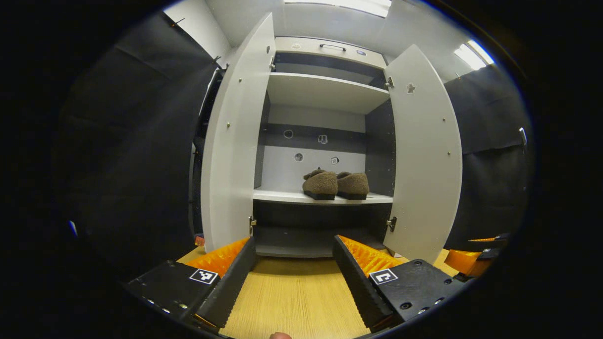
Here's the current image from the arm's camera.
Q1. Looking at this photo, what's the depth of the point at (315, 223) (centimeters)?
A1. ~67.0 cm.

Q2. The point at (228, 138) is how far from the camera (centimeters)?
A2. ~21.9 cm.

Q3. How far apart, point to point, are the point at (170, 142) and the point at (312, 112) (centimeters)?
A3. ~81.2 cm.

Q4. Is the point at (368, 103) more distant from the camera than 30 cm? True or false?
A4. True.

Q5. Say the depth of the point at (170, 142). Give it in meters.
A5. ~0.664 m.

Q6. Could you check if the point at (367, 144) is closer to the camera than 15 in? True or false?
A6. False.

